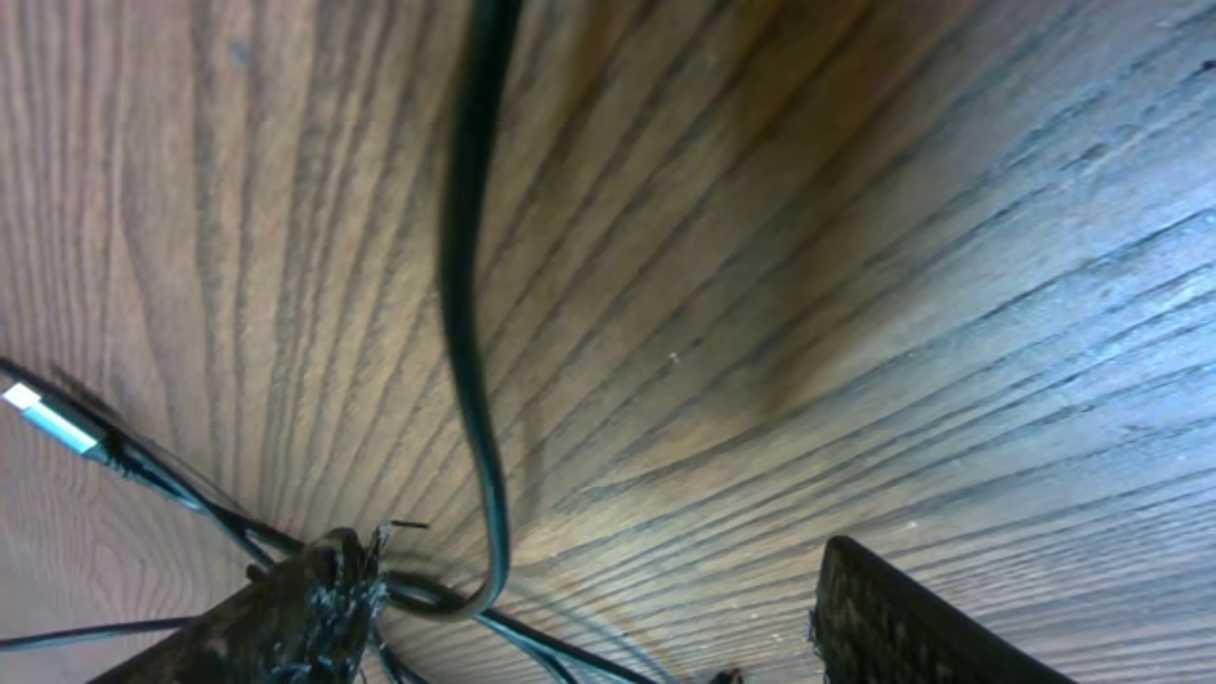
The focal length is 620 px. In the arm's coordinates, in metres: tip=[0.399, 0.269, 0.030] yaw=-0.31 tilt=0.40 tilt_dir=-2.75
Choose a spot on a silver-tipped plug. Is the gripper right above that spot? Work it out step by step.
Silver-tipped plug: pixel (38, 409)
Spot straight below the gripper: (657, 410)
Gap right in the image ≈ -0.194 m
Gap up in the image ≈ -0.051 m
Image right, in the arm's axes = (cos(yaw), sin(yaw)) = (cos(-0.31), sin(-0.31)) = (0.952, -0.305)
Image up, in the arm's axes = (-sin(yaw), cos(yaw)) = (0.305, 0.952)
Move = gap right × image right + gap up × image up = -0.194 × (0.952, -0.305) + (-0.051) × (0.305, 0.952) = (-0.200, 0.011) m
Target = tip + move = (0.399, 0.269) + (-0.200, 0.011) = (0.199, 0.280) m
Distance to move = √((-0.200)² + 0.011²) = 0.200 m
Lined up (within 0.02 m)? 0.200 ≥ 0.02, so no
